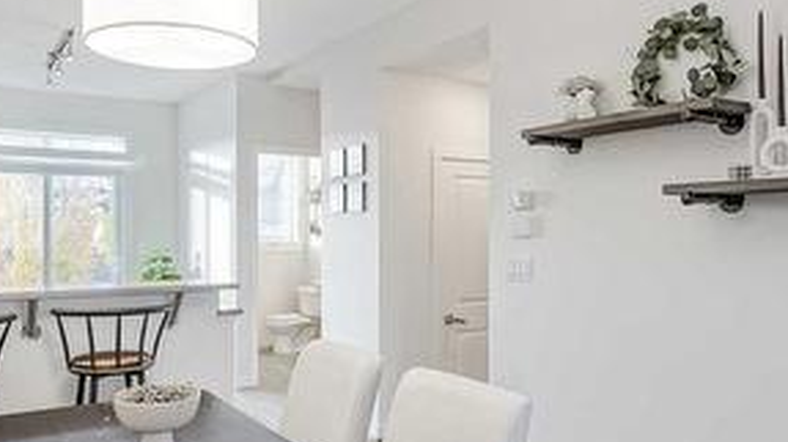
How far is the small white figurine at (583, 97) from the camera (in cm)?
290.0
